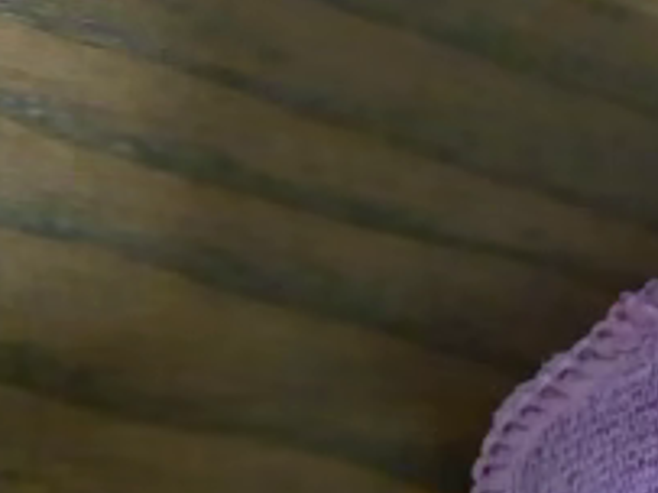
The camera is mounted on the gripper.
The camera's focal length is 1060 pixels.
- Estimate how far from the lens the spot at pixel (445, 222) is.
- 12 centimeters
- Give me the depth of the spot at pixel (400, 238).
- 12 centimeters
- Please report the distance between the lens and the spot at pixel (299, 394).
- 11 centimeters
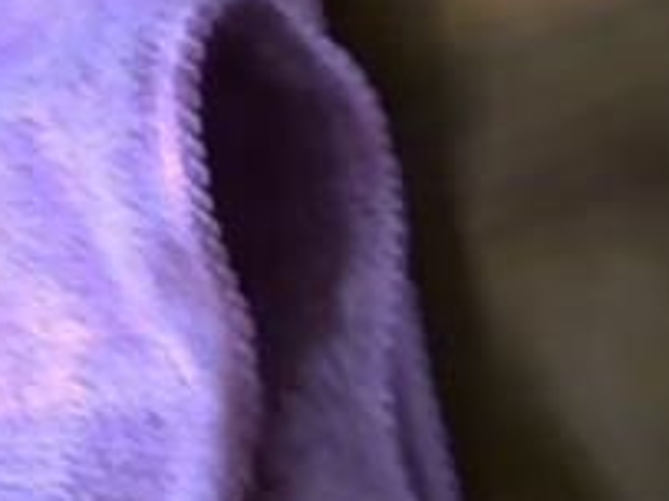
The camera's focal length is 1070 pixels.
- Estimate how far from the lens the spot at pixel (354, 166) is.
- 13 centimeters
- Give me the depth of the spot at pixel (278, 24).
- 12 centimeters
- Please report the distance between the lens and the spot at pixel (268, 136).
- 13 centimeters
